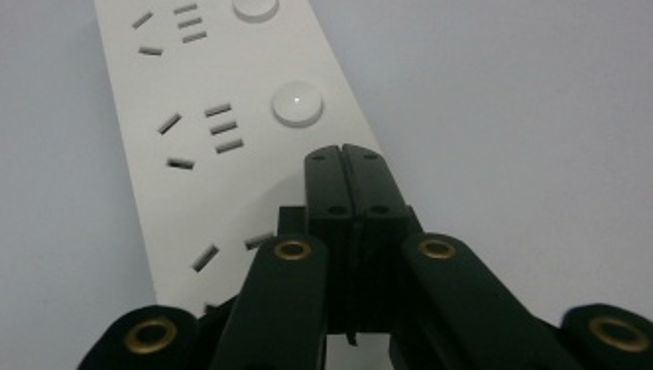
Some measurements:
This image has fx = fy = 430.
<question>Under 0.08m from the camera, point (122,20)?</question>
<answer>no</answer>
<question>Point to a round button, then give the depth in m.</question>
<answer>(299,105), 0.124m</answer>
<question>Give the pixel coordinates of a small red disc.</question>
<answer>can't see any small red disc</answer>
